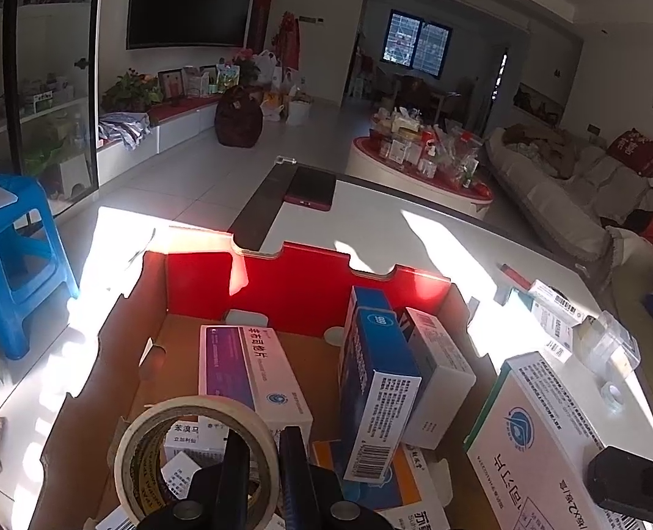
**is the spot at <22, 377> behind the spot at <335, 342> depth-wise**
yes

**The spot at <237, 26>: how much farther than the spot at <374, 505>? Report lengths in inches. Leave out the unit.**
109.3

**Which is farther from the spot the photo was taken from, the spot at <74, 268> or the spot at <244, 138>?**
spot at <244, 138>

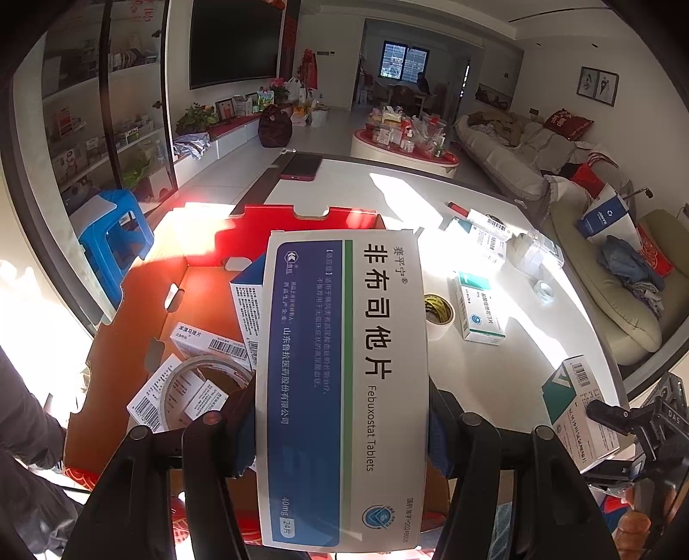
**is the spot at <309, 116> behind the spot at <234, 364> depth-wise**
yes

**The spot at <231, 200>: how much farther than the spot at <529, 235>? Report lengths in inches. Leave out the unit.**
42.6

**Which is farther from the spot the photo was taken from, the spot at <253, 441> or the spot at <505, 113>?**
spot at <505, 113>

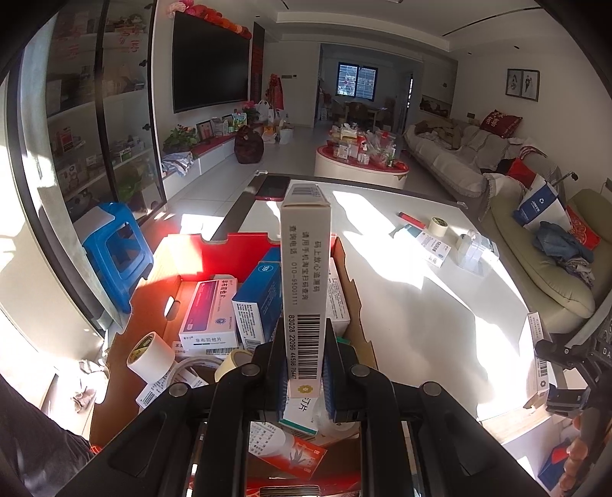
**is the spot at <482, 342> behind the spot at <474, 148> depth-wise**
no

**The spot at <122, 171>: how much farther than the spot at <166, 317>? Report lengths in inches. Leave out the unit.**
30.6

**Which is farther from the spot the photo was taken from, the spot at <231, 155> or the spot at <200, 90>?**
spot at <231, 155>

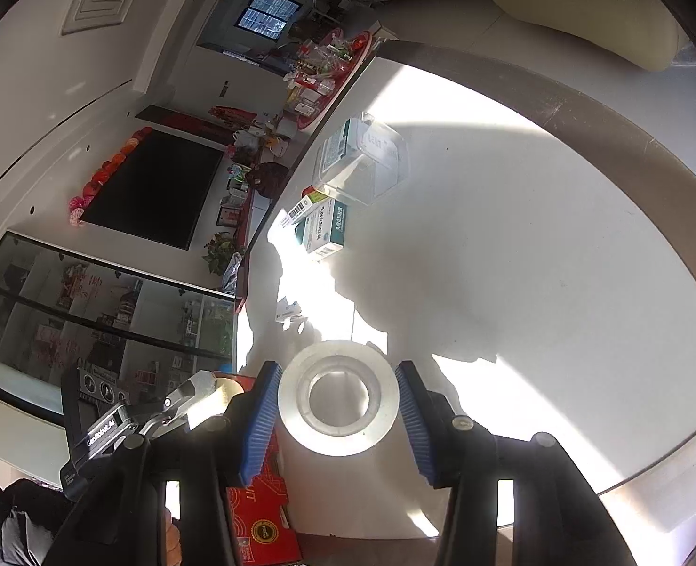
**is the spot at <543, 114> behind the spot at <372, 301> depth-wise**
no

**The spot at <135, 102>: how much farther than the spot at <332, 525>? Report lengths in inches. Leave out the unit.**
94.6

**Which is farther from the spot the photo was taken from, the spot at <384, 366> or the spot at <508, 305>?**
spot at <508, 305>

